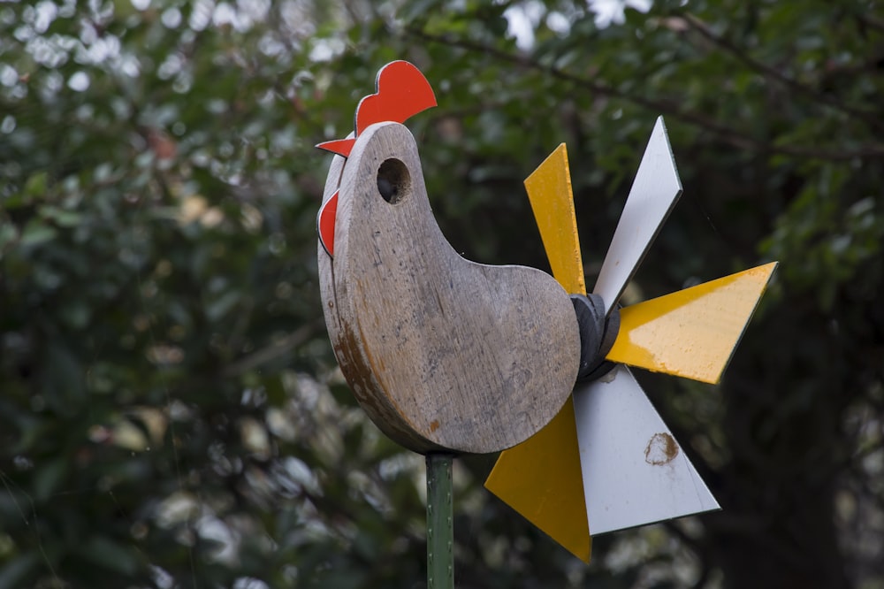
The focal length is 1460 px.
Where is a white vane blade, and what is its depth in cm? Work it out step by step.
Position in the image: (641, 216)
Opposite edges: (605, 313), (662, 118)
Apparent size = √((662 - 605)² + (313 - 118)²) = 203 px
True size ≈ 12.1 cm
Distance from the camera = focal length × true size / apparent size = 1460 × 12.1 / 203 = 87.0 cm
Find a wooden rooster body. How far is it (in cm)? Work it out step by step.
Position in the image: (435, 313)
Opposite edges: (334, 162), (522, 440)
Apparent size = √((522 - 334)² + (440 - 162)²) = 336 px
True size ≈ 18.3 cm
Distance from the camera = focal length × true size / apparent size = 1460 × 18.3 / 336 = 79.5 cm
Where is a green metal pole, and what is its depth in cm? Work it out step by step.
Position in the image: (439, 523)
Opposite edges: (438, 454), (441, 588)
Apparent size = √((441 - 438)² + (588 - 454)²) = 134 px
True size ≈ 7.5 cm
Distance from the camera = focal length × true size / apparent size = 1460 × 7.5 / 134 = 81.7 cm
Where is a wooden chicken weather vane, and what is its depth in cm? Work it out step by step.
Position in the image: (516, 337)
Opposite edges: (318, 146), (704, 510)
Apparent size = √((704 - 318)² + (510 - 146)²) = 531 px
True size ≈ 30.1 cm
Distance from the camera = focal length × true size / apparent size = 1460 × 30.1 / 531 = 82.8 cm
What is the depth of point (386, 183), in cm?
80.7
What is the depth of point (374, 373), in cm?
76.6
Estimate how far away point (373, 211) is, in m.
0.78
